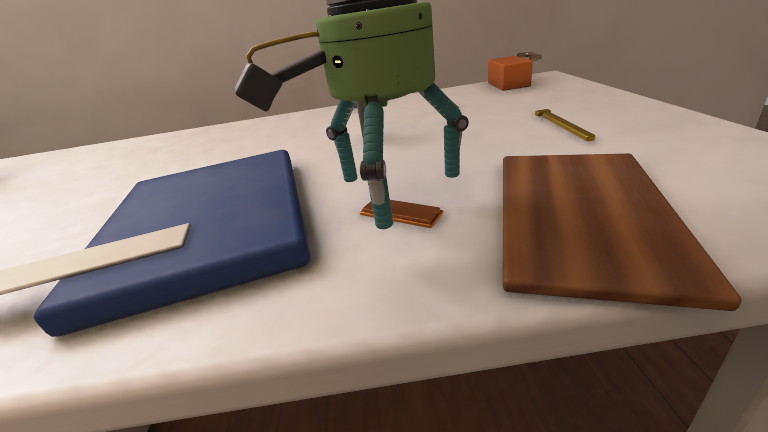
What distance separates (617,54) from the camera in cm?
122.8

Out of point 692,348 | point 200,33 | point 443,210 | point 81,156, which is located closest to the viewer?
point 443,210

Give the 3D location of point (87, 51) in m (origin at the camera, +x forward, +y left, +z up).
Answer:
(1.095, 0.906, 0.503)

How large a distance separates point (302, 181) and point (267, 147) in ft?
0.621

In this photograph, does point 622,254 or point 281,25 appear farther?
point 281,25

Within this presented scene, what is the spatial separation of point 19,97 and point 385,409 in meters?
1.481

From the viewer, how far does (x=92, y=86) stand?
45.03 inches

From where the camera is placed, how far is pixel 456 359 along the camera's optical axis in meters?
0.232

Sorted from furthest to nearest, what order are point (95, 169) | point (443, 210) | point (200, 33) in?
point (200, 33), point (95, 169), point (443, 210)

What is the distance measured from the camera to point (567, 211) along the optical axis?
0.984 ft

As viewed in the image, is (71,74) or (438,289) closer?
(438,289)

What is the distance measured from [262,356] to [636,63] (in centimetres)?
153.0

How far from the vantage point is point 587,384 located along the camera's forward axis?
3.077 feet

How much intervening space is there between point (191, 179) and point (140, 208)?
7.2 centimetres

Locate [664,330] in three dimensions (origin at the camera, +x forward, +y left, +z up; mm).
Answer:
(234, -183, -75)

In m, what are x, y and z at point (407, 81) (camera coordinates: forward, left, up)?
(0.244, -0.016, 0.091)

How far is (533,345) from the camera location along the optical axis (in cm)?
23.1

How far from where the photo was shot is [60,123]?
3.907 ft

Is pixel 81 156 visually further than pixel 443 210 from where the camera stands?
Yes

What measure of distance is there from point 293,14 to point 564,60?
90.5 centimetres

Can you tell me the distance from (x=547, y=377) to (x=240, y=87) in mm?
1048

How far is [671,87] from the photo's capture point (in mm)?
1301

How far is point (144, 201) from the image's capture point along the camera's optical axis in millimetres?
404
